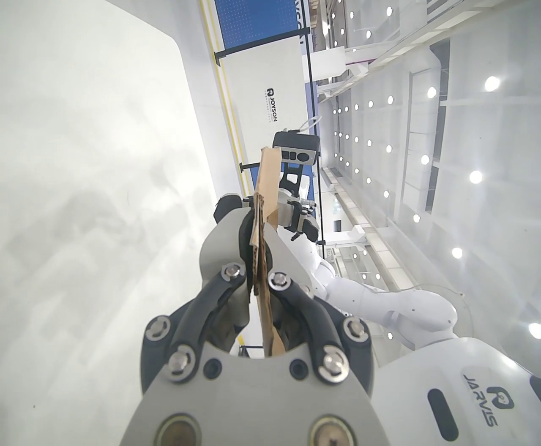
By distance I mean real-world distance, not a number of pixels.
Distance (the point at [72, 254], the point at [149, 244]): 5 inches
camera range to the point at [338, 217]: 250 inches
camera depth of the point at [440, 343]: 14 inches
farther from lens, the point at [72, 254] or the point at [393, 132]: the point at [393, 132]
